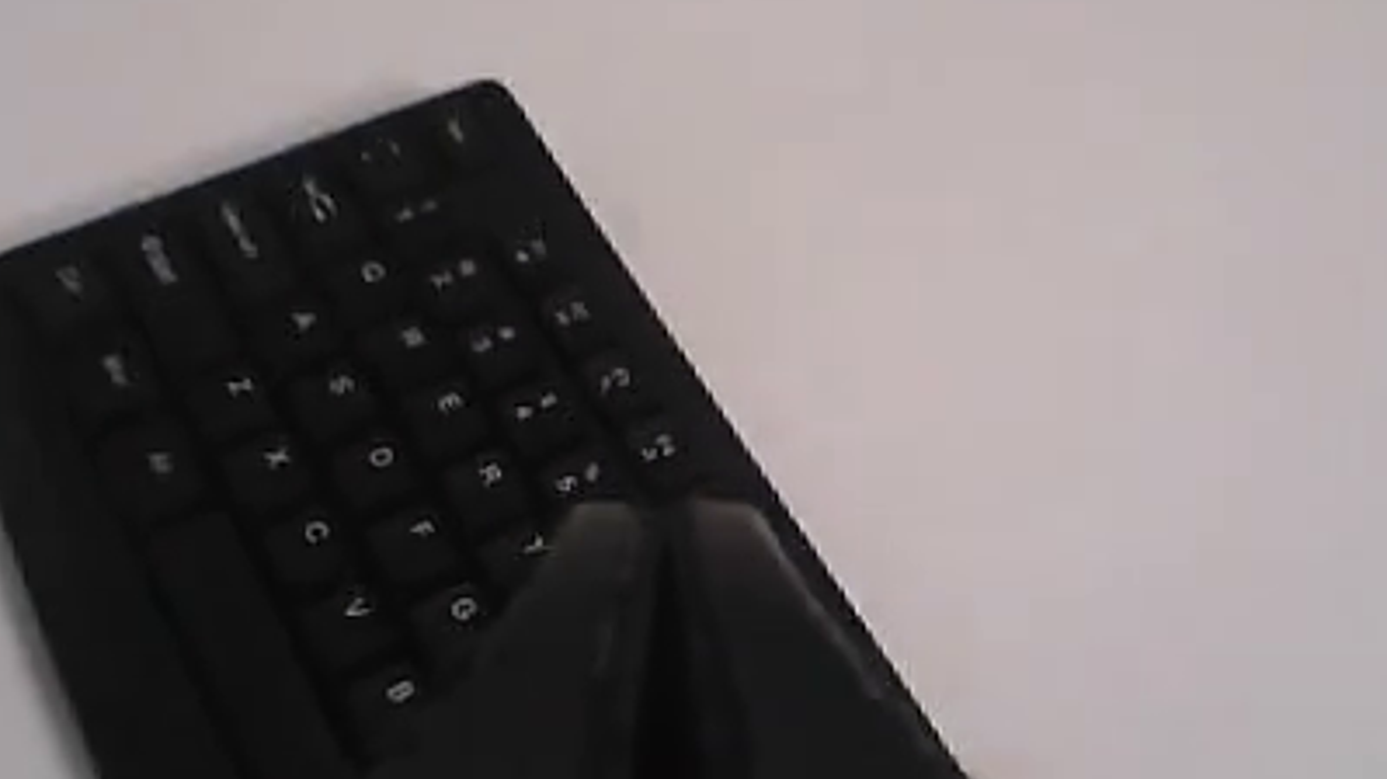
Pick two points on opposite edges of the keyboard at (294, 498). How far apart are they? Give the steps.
Real span ≈ 14.8 cm
Edges: (31, 607), (674, 342)
Span in pixels = √((674 - 31)² + (607 - 342)²) = 695 px
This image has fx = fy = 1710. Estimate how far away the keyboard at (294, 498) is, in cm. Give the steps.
Distance from the camera = focal length · real span / span in pixels = 1710 · 14.8 / 695 = 36.4 cm
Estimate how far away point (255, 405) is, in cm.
36.8
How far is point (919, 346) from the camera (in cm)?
43.4
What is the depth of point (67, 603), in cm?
34.4
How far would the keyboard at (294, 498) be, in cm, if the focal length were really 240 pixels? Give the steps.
Distance from the camera = focal length · real span / span in pixels = 240 · 14.8 / 695 = 5.1 cm
